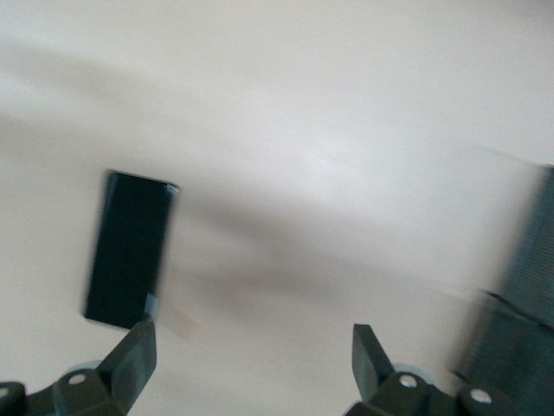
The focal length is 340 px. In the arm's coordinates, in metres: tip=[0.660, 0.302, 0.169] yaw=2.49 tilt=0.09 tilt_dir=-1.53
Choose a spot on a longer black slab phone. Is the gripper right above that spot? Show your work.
Longer black slab phone: pixel (122, 299)
Going straight down, the gripper lands at: (276, 260)
Gap right in the picture ≈ -0.159 m
Gap up in the picture ≈ -0.038 m
Picture right, in the arm's axes = (cos(yaw), sin(yaw)) = (cos(2.49), sin(2.49)) = (-0.795, 0.606)
Picture up, in the arm's axes = (-sin(yaw), cos(yaw)) = (-0.606, -0.795)
Move = gap right × picture right + gap up × picture up = -0.159 × (-0.795, 0.606) + (-0.038) × (-0.606, -0.795) = (0.149, -0.066) m
Goal = tip + move = (0.660, 0.302) + (0.149, -0.066) = (0.809, 0.236) m
Distance to move = √(0.149² + (-0.066)²) = 0.163 m
Lined up (within 0.02 m)? 0.163 ≥ 0.02, so no
